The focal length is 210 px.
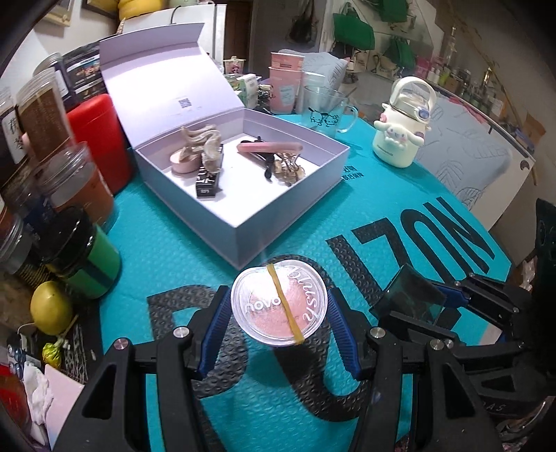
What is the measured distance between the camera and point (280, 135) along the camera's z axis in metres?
0.341

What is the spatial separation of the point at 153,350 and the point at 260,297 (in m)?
0.063

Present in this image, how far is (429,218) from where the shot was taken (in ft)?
0.942

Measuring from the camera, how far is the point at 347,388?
135mm

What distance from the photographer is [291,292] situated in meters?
0.116

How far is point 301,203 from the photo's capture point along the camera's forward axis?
23.7 centimetres

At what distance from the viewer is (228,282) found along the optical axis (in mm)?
193

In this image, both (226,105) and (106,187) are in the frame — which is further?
(226,105)

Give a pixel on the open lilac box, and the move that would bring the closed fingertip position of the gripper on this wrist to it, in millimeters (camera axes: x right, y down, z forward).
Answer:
(243, 223), offset (-26, -44, 35)

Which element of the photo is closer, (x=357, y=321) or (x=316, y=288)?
(x=357, y=321)

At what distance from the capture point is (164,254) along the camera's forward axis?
203 millimetres

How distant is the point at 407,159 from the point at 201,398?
1.578 ft

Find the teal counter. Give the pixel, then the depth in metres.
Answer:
(181, 250), 0.209 metres

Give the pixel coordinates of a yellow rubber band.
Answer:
[283,301]

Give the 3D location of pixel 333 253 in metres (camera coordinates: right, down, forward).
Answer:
(0.061, 0.019, 0.224)

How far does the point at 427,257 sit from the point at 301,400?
23.2 cm

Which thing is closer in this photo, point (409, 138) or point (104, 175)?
point (104, 175)

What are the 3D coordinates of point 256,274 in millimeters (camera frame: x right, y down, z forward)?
(-12, 23, 122)

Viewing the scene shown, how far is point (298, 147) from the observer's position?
257mm

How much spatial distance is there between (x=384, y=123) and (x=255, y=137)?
0.249 metres
